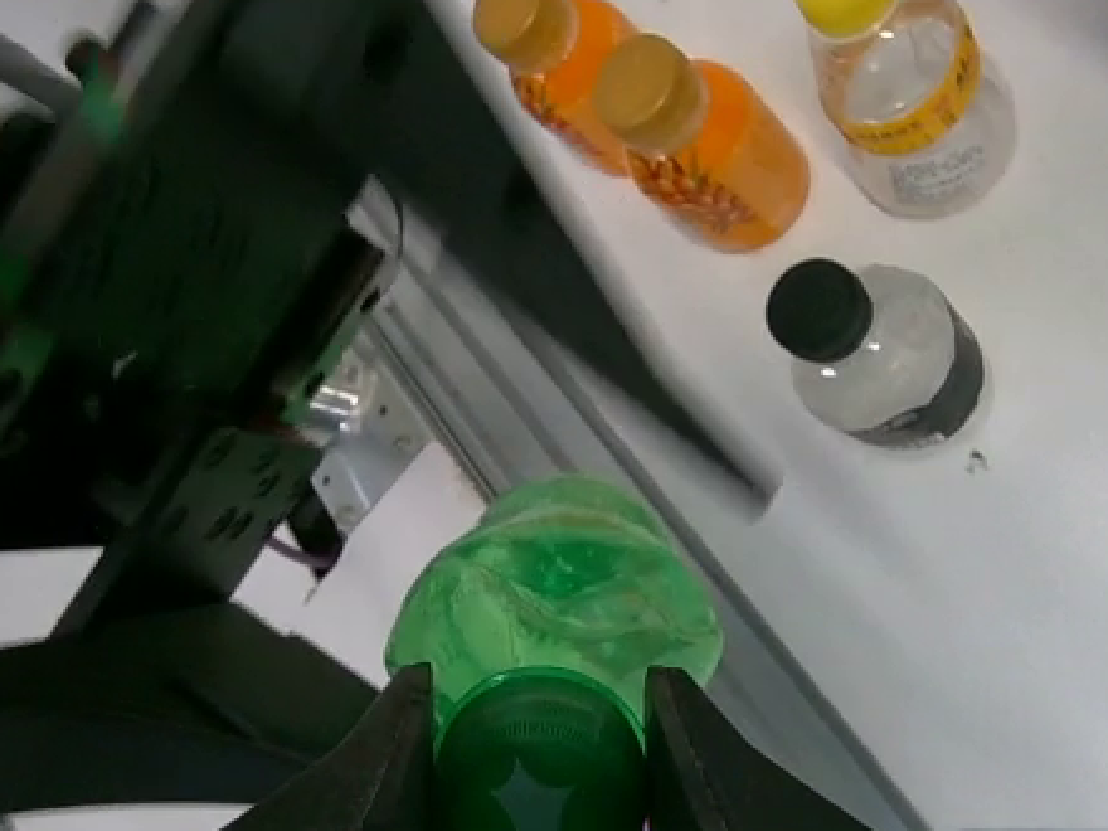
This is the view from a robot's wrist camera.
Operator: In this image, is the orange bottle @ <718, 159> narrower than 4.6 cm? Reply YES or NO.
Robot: NO.
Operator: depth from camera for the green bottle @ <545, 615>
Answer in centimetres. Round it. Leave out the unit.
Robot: 16
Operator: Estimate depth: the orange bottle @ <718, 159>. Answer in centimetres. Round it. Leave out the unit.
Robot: 41
